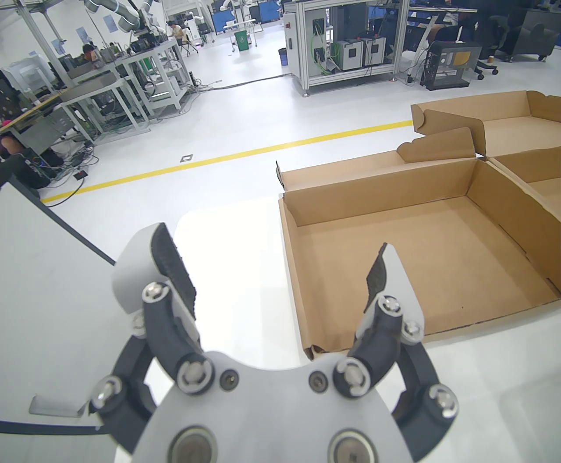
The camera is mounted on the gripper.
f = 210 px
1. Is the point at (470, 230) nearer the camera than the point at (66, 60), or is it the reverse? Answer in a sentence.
Measured from the camera, the closer of the point at (470, 230) and the point at (66, 60) is the point at (470, 230).
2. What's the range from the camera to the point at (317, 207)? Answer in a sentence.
The point at (317, 207) is at a depth of 1.1 ft.
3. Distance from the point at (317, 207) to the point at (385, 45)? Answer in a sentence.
The point at (385, 45) and the point at (317, 207) sit about 10.4 ft from each other.
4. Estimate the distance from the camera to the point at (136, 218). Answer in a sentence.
The distance between the lens and the point at (136, 218) is 5.0 ft.
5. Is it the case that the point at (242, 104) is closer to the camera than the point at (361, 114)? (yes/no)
No.
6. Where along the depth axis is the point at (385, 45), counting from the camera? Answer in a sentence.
In camera coordinates, the point at (385, 45) has a depth of 7.5 ft.
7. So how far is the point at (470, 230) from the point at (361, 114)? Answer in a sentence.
Going straight from the point at (470, 230) to the point at (361, 114) covers 6.9 ft.
